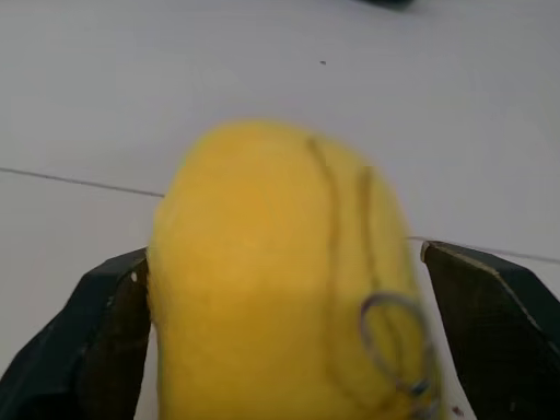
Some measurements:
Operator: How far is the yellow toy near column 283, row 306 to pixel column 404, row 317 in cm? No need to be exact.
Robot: 2 centimetres
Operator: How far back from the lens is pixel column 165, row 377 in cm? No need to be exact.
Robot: 7 centimetres
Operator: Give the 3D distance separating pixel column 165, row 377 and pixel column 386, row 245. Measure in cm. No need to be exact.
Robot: 5 centimetres
